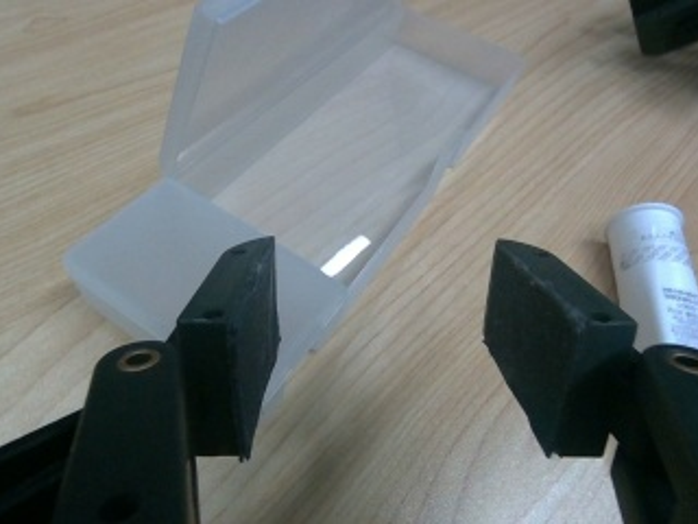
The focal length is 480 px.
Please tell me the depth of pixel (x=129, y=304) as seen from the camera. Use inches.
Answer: 4.4 inches.
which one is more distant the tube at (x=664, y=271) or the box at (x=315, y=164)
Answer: The box.
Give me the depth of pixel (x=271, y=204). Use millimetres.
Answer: 183 millimetres.
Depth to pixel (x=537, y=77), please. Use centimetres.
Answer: 26.4 centimetres.
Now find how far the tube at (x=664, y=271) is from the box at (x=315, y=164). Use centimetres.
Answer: 13.4 centimetres.
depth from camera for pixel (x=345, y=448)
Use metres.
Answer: 0.136 metres.
